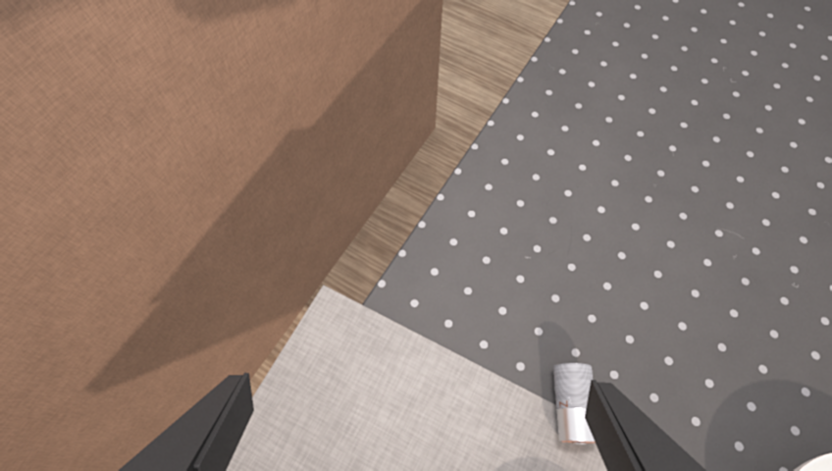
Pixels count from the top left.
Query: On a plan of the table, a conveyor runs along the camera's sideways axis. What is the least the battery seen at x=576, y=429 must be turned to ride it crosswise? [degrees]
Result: 2
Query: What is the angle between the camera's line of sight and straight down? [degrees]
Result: 25
